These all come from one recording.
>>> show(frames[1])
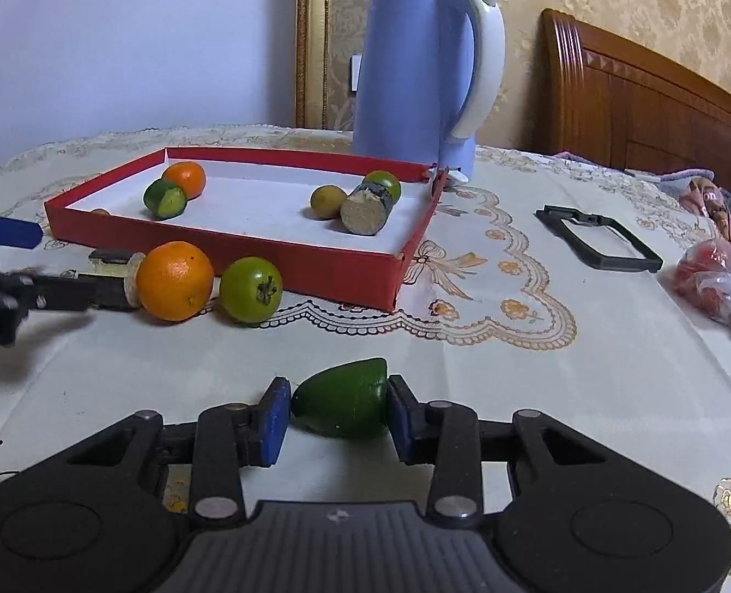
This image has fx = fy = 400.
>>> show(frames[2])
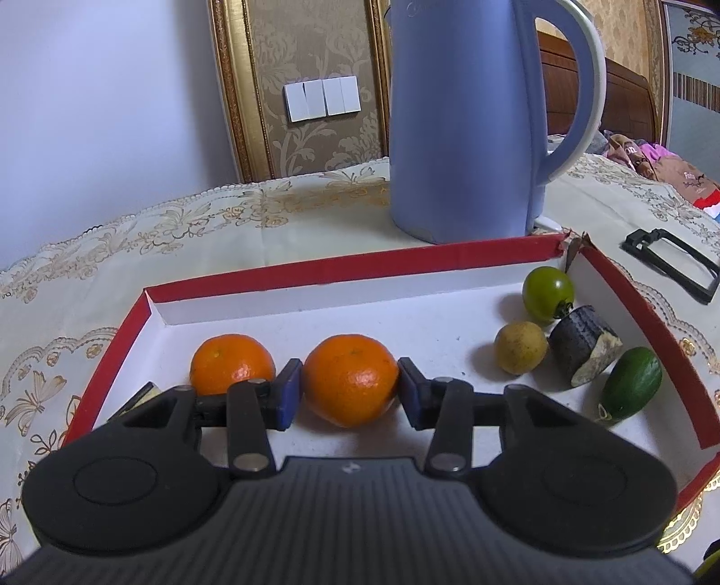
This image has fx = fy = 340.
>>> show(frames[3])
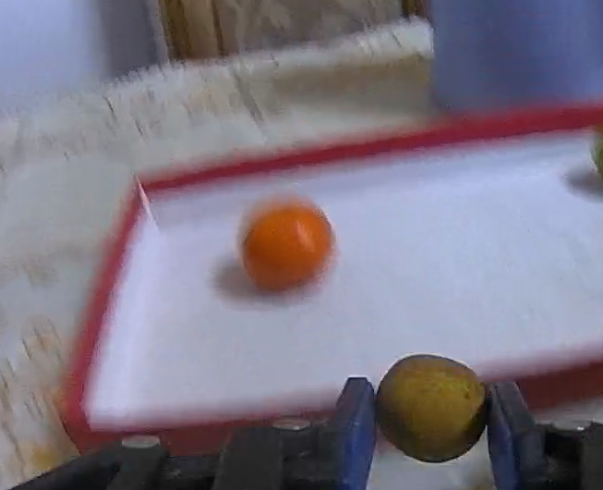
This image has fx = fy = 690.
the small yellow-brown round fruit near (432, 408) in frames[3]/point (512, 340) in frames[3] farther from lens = Point (512, 340) in frames[3]
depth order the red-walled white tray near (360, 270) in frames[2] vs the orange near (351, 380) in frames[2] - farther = The red-walled white tray
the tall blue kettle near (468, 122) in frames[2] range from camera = 0.218 metres
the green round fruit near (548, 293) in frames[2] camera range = 0.172 metres
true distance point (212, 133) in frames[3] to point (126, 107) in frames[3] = 0.128 metres
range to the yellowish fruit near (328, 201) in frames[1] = 0.318 metres
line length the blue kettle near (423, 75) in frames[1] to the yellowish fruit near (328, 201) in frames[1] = 0.185 metres
